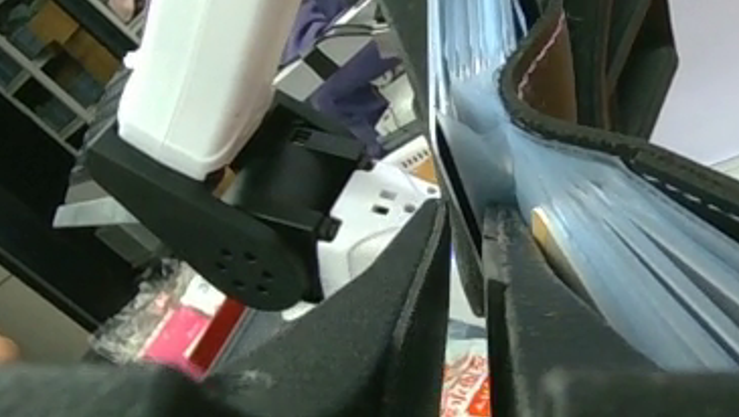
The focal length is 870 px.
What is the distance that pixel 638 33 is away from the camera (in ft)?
0.644

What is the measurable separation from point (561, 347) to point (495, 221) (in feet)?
0.154

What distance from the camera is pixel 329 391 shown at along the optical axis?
72mm

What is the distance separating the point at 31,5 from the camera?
4445mm

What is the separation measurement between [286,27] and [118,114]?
0.334 feet

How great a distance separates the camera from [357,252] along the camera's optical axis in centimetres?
44.2

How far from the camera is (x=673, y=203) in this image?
11.2 cm

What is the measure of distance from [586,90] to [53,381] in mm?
144

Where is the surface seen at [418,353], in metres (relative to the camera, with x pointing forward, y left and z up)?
(0.099, -0.006, -0.016)

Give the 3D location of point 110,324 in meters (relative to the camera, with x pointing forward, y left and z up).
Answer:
(4.074, 1.095, -0.488)

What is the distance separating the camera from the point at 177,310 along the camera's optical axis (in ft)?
12.117

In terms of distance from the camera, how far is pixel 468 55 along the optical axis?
0.154 m

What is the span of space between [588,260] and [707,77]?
625mm

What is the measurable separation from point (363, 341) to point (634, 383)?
56 millimetres

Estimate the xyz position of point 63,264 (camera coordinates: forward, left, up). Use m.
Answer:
(4.313, 1.373, -0.237)

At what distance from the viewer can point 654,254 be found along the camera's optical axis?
110 millimetres

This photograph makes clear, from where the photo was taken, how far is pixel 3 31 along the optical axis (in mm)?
4458

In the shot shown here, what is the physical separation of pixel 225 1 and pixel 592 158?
0.840ft
